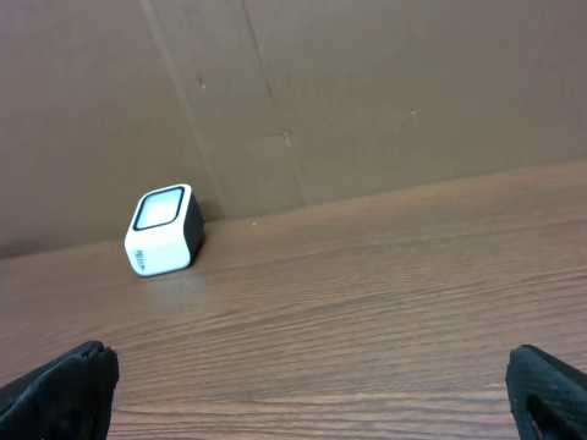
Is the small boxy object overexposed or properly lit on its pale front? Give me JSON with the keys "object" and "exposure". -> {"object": "small boxy object", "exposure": "very bright, close to washed out on the pale front"}
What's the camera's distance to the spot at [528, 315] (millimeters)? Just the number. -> 316
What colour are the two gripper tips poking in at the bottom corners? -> Black
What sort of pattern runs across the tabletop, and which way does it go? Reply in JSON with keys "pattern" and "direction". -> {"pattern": "wood grain", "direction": "roughly left to right"}
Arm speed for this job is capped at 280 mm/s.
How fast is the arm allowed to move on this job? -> 280 mm/s at most
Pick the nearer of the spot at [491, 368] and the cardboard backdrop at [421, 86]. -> spot at [491, 368]
